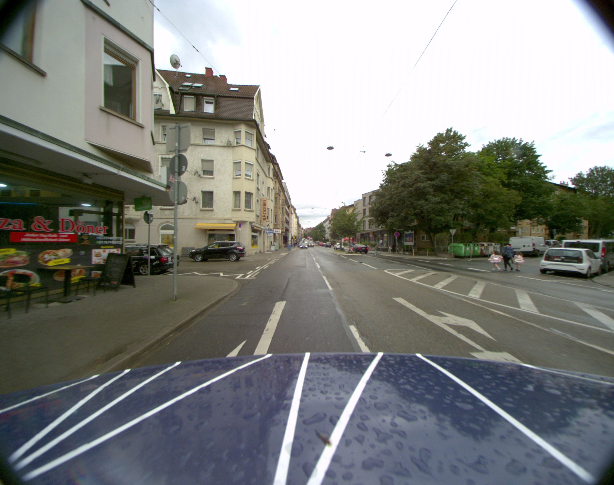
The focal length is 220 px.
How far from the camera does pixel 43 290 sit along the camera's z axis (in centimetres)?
475

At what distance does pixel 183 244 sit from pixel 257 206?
9.12 metres

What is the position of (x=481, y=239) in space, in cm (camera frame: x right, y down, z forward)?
(3679, -118, 4587)

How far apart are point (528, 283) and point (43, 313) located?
16.1 m

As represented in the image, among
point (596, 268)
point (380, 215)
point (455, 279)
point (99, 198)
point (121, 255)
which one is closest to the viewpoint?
point (99, 198)

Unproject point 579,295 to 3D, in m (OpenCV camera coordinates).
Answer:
(9.23, 1.73, 7.35)

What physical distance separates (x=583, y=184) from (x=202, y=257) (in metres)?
92.8

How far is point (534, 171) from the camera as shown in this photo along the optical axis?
37.1m

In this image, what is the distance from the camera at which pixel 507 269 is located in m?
12.6

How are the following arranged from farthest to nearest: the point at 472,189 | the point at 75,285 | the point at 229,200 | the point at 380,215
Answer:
the point at 380,215 → the point at 472,189 → the point at 229,200 → the point at 75,285

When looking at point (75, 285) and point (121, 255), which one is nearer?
point (75, 285)

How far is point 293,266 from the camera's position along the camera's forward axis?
1410cm

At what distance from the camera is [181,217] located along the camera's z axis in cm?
2133

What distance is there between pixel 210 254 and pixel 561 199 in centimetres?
5912

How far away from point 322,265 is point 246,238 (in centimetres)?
1011

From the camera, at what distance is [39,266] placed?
4.69 metres

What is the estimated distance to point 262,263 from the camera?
55.7ft

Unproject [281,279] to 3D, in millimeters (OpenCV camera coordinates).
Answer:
(-1205, 1563, 9818)

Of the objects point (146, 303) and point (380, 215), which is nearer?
point (146, 303)

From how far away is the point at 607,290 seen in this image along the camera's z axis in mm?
8426

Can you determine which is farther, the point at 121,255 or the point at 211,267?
the point at 211,267

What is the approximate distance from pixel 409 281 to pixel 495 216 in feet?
91.0

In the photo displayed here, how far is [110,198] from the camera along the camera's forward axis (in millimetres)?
6334
